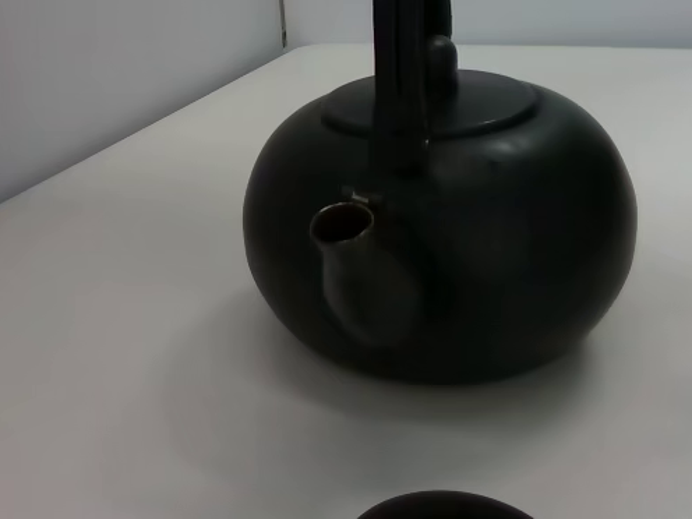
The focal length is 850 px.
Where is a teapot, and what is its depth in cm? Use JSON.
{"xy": [477, 254], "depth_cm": 24.0}
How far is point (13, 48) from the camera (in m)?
0.48
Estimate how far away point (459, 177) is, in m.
0.24
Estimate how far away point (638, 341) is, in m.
0.29
